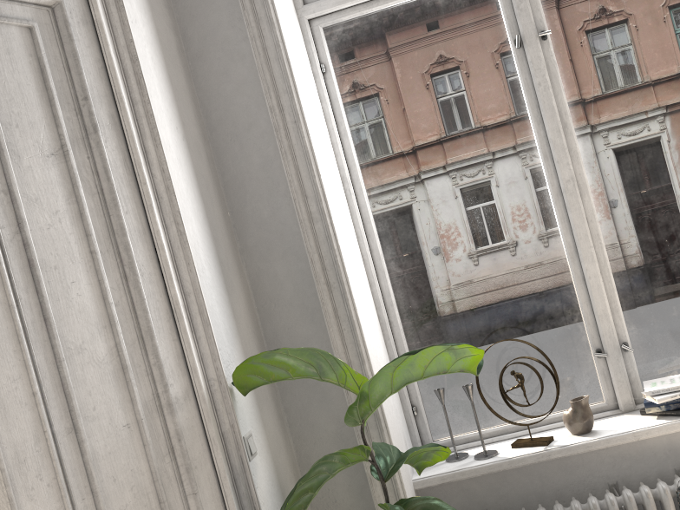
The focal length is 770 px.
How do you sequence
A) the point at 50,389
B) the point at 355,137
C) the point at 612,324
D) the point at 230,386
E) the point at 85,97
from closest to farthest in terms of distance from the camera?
the point at 50,389
the point at 85,97
the point at 230,386
the point at 612,324
the point at 355,137

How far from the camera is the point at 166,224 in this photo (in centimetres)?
218

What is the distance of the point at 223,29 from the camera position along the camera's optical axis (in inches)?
110

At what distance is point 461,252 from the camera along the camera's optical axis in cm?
319

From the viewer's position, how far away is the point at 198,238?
8.00 feet

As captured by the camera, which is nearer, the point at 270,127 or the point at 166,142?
the point at 166,142

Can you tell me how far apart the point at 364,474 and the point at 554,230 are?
1.25 metres

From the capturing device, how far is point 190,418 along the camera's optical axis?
208 centimetres

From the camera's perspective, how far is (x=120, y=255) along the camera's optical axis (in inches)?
80.1

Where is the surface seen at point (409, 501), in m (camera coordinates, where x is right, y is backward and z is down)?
(0.20, -2.22, 0.72)

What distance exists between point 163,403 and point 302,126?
1.17 meters

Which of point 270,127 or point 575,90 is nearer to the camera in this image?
point 270,127

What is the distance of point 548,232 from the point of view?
313cm

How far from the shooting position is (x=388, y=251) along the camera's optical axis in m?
3.24

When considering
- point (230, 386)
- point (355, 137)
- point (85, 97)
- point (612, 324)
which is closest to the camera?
point (85, 97)

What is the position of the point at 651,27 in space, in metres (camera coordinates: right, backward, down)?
(1.24, -3.04, -0.91)

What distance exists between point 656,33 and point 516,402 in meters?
1.57

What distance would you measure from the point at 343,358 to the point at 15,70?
1.41 m

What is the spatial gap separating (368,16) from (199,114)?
900mm

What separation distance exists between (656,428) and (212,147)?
1.93 metres

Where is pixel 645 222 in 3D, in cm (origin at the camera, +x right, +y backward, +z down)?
(123, -306, -13)

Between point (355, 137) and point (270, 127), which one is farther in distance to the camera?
point (355, 137)

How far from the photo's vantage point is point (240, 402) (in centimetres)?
241
